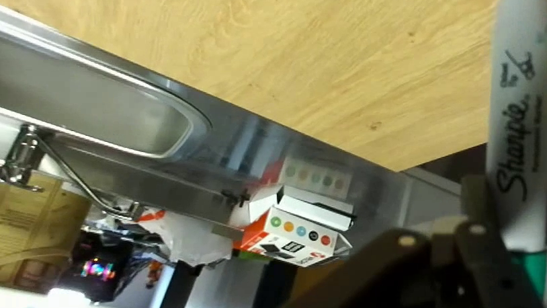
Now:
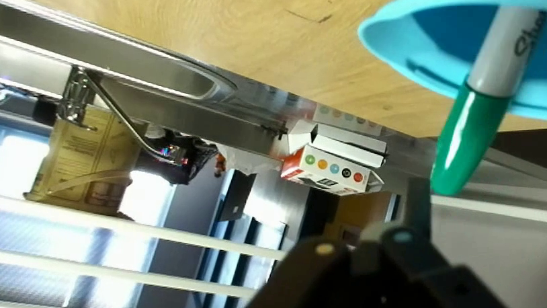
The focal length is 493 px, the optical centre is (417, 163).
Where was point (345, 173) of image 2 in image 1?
[312, 236]
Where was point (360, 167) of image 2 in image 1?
[327, 229]
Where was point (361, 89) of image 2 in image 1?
[354, 99]
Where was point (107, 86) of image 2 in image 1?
[57, 149]
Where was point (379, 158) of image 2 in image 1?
[346, 220]
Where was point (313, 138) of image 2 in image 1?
[279, 199]
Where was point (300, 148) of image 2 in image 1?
[264, 212]
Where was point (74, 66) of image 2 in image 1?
[23, 128]
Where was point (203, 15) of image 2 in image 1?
[212, 5]
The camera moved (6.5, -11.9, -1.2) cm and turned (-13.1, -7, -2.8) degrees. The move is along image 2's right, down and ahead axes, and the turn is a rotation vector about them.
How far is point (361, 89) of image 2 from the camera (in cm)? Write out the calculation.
Same point in image 1: (354, 99)
Lens distortion: small
With the camera's turn undone = (354, 99) rotated by (13.1, 7, 2.8) degrees = (419, -22)
Shift in y = -22 - 89 = -111 px
Pixels from centre = -22 - 163 = -185 px
Depth = (focal length * move down - pixels from centre * move ahead) / shift = (493 * (-11.9) - (-185) * (-1.2)) / (-111) = (-5866.7 - 222) / (-111) = -6088.7 / (-111) = 54.9 cm
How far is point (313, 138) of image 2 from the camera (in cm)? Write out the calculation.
Same point in image 1: (279, 199)
Lens distortion: small
With the camera's turn undone = (279, 199) rotated by (13.1, 7, 2.8) degrees = (342, 81)
Shift in y = 81 - 138 = -57 px
Pixels from centre = 81 - 163 = -82 px
Depth = (focal length * move down - pixels from centre * move ahead) / shift = (493 * (-11.9) - (-82) * (-1.2)) / (-57) = (-5866.7 - 98.4) / (-57) = -5965.1 / (-57) = 104.7 cm
